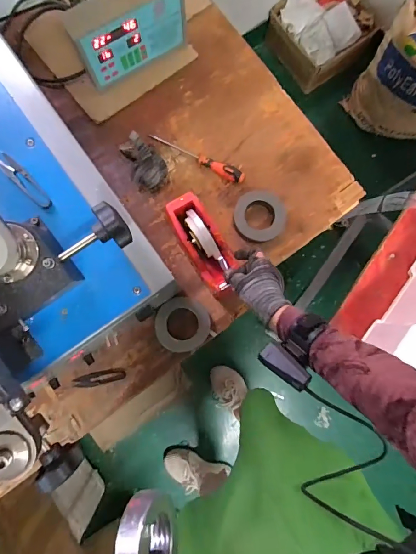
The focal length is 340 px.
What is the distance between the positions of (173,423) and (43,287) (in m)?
1.041

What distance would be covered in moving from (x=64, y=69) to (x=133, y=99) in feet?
0.728

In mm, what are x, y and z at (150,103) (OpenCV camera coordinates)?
(-125, -379, 722)

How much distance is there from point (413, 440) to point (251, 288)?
260 millimetres

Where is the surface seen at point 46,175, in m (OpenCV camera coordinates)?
(-0.231, -0.147, 0.486)

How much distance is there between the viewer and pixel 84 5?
2.008 ft

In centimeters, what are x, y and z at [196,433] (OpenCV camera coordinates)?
(-4.2, 58.2, 131.2)

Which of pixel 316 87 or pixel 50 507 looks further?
pixel 316 87

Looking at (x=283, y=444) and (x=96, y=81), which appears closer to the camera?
(x=283, y=444)

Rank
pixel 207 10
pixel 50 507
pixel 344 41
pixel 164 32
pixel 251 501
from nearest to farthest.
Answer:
pixel 251 501
pixel 164 32
pixel 207 10
pixel 50 507
pixel 344 41

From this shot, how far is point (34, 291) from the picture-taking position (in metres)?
0.431

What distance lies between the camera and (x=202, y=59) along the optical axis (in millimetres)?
731

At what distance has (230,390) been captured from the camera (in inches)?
47.79

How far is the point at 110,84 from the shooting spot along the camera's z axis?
2.316 ft

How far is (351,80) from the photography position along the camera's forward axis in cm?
129.4

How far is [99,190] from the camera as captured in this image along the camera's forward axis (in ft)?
1.650

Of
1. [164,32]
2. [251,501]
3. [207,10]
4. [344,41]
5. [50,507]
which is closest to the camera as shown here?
[251,501]

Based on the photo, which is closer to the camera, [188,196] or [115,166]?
[188,196]

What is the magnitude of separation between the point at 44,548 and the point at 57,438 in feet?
1.501

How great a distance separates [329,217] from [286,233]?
0.100 m

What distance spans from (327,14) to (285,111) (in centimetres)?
84.3

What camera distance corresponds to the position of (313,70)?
49.97 inches

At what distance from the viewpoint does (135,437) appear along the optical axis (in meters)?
1.308
